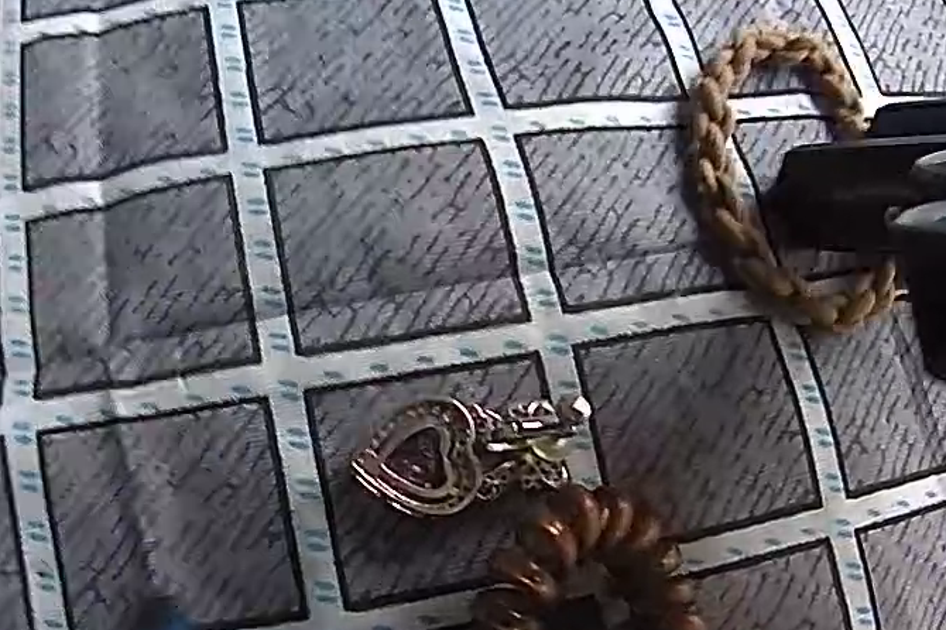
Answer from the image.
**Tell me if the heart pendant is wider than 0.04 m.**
no

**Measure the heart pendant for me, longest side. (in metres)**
0.032 m

